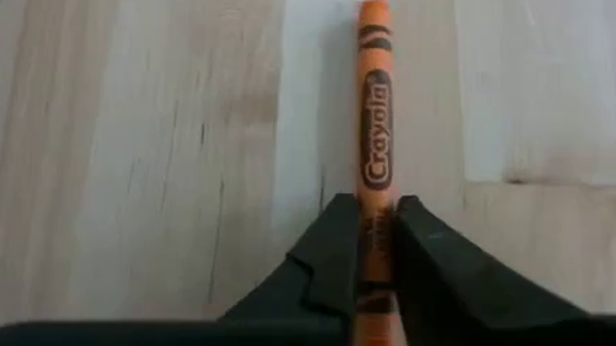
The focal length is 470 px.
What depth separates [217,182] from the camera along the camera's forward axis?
0.101 meters

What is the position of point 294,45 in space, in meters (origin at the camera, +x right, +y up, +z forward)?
(-0.003, 0.029, 0.107)

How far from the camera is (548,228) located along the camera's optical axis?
0.100 metres

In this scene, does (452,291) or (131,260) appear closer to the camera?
(452,291)

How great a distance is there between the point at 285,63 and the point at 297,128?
0.053 feet

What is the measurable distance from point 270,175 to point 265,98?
0.018 metres

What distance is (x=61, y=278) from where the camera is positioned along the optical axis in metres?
0.097

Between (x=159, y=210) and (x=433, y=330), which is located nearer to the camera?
(x=433, y=330)

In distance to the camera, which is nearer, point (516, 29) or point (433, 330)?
point (433, 330)

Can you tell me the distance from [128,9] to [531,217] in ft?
0.332

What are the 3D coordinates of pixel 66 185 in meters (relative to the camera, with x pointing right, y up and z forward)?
(-0.050, -0.002, 0.101)

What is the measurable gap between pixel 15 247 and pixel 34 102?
0.030 m

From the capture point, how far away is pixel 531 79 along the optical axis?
4.18 inches

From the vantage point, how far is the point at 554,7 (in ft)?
0.361

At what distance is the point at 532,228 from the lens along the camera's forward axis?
0.327ft

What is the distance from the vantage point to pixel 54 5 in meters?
0.109

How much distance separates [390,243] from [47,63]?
8.3cm

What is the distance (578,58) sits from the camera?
0.352 feet

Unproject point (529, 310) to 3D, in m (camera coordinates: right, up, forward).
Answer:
(0.028, -0.018, 0.060)

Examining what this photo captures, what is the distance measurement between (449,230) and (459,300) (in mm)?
22

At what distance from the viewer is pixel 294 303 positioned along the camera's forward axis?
0.063m
